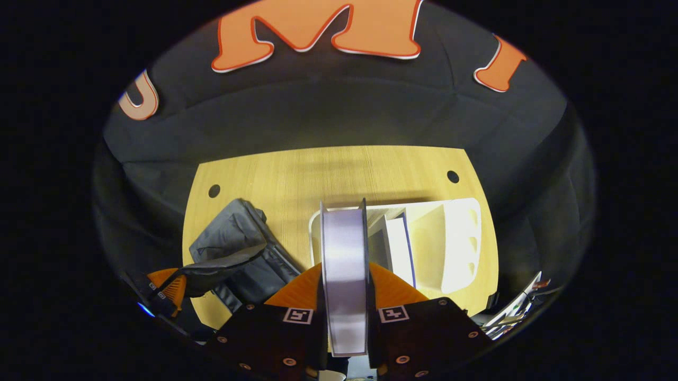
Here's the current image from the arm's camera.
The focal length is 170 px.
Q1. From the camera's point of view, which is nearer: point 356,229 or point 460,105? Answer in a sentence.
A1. Out of point 356,229 and point 460,105, closest to the camera is point 356,229.

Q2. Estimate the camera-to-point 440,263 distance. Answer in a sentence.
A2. The range from the camera to point 440,263 is 28.8 centimeters.

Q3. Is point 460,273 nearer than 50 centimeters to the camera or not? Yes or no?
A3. yes

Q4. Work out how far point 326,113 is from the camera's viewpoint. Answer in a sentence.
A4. Relative to the camera, point 326,113 sits at a depth of 37.7 centimeters.

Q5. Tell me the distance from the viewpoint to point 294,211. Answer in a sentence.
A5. From where the picture was taken, point 294,211 is about 47.7 centimeters away.

